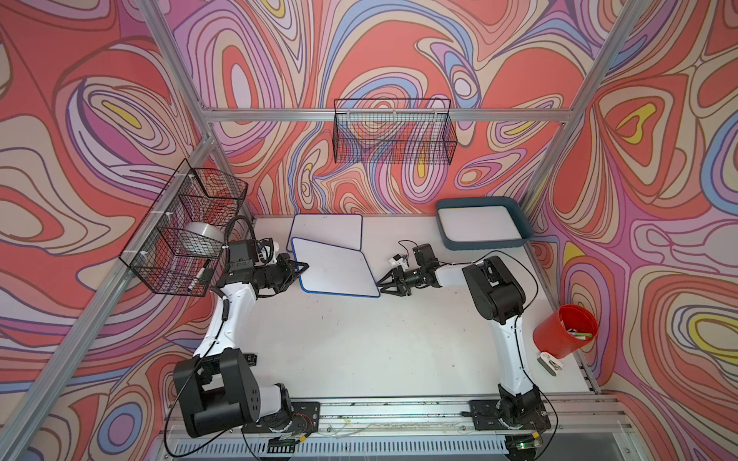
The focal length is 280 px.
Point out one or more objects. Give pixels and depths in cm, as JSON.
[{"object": "silver tape roll", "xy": [206, 239], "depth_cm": 70.7}]
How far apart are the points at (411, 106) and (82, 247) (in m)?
0.908
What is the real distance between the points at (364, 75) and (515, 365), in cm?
88.0
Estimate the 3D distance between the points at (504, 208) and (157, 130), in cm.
124.3
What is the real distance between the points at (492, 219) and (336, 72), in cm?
81.1
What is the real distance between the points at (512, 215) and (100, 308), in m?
1.317
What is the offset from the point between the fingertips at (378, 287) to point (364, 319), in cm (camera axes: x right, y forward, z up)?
-4.8, -4.3, -9.9
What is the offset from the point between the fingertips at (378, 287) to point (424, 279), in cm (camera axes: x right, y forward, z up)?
14.0, -10.3, 4.1
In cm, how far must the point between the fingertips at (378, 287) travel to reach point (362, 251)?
18.3
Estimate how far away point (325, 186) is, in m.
1.153
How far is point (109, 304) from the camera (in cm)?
57.2
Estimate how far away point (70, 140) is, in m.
0.523
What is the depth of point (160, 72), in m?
0.750
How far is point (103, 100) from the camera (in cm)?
58.8
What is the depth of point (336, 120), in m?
0.904
